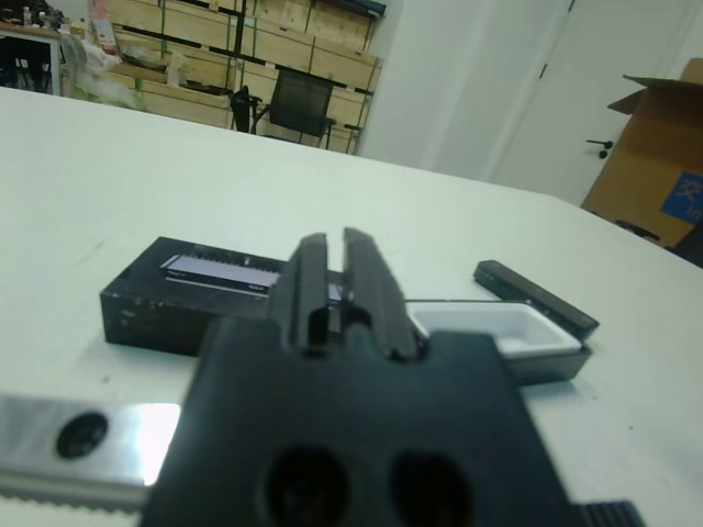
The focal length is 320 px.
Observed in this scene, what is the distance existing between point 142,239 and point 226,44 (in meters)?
2.613

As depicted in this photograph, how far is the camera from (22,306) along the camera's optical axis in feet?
0.448

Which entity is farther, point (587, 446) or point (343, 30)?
point (343, 30)

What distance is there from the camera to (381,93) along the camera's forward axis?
2.359 meters

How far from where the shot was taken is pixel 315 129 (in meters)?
2.206

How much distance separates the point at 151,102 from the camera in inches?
81.36

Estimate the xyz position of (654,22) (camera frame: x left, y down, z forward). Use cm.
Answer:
(-179.7, -135.7, 168.7)

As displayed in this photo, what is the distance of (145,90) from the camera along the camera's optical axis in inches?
79.80

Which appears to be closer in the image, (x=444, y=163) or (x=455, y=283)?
(x=455, y=283)

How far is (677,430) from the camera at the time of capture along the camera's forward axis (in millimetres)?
172

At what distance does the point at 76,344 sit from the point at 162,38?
272.8 cm

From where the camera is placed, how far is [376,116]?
7.954 feet

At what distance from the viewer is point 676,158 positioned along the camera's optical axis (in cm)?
145.1

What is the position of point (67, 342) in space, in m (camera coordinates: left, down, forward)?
(0.105, 0.030, 0.127)

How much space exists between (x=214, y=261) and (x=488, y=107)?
290.1cm

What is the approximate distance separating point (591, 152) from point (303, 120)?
71.86 inches

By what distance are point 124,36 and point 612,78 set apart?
3.064 m

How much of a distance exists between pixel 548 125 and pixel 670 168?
38.47 inches

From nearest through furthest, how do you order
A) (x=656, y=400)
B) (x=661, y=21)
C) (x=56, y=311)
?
(x=56, y=311) < (x=656, y=400) < (x=661, y=21)

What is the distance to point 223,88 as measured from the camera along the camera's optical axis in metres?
2.310

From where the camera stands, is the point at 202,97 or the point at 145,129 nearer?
the point at 145,129

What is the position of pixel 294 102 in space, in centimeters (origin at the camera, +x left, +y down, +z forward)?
(24.6, -107.8, 214.4)

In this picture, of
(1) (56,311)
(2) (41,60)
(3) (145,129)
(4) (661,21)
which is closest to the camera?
(1) (56,311)
